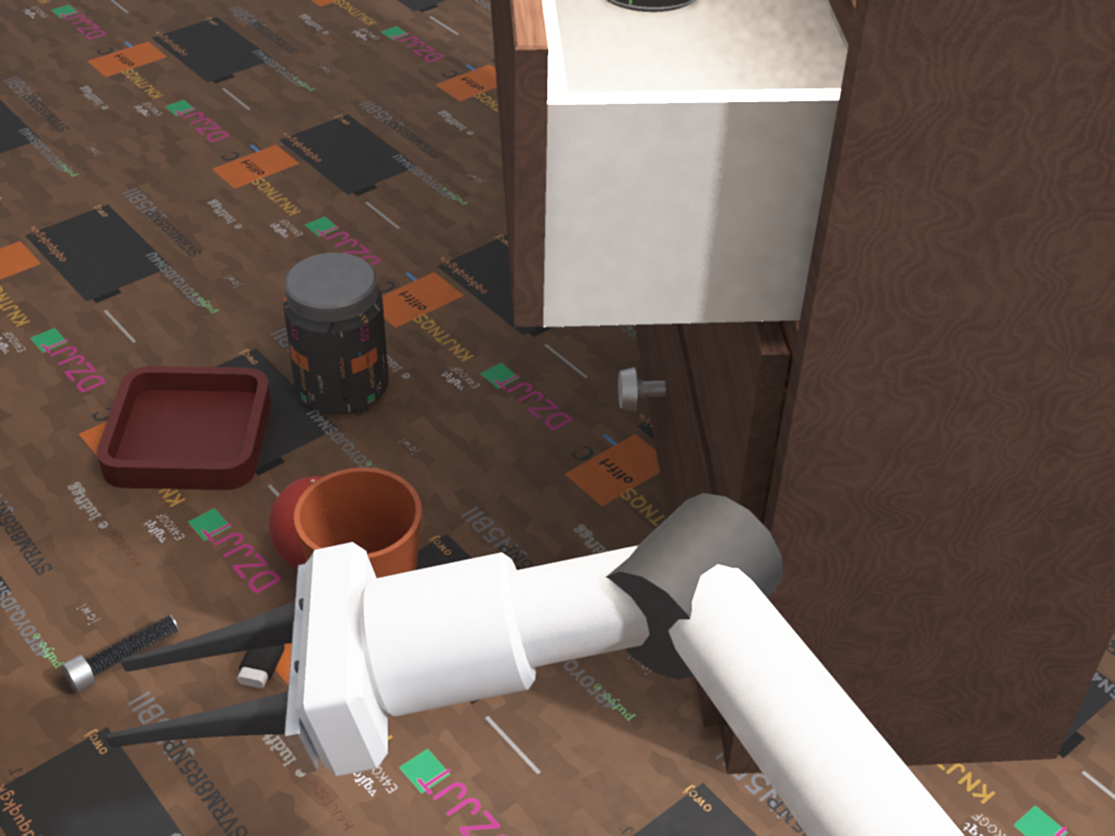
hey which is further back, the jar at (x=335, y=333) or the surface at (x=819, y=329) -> the jar at (x=335, y=333)
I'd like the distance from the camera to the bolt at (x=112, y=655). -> approx. 81.4 cm
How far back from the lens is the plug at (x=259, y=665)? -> approx. 81.1 cm
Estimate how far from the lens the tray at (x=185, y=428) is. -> approx. 96.8 cm
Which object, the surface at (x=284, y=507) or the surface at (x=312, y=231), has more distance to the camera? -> the surface at (x=312, y=231)
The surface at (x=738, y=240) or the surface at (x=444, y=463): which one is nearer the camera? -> the surface at (x=738, y=240)
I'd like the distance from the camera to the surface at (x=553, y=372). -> approx. 102.4 cm
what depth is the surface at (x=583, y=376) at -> approx. 102.2 cm
